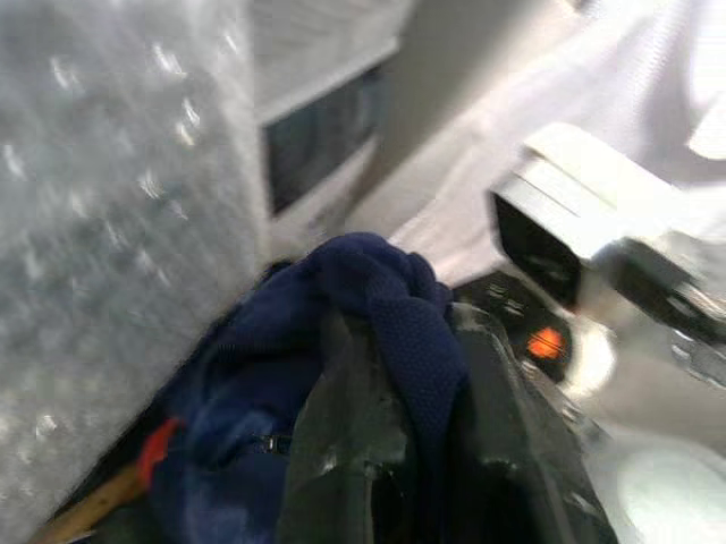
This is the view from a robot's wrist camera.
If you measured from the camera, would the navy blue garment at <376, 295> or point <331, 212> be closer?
navy blue garment at <376, 295>
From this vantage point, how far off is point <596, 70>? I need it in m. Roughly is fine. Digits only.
0.32
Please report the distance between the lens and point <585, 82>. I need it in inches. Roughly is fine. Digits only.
13
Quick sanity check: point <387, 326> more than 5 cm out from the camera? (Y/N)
Y.
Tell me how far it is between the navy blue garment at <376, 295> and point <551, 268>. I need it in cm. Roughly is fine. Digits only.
9
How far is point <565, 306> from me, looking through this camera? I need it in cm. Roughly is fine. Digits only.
16
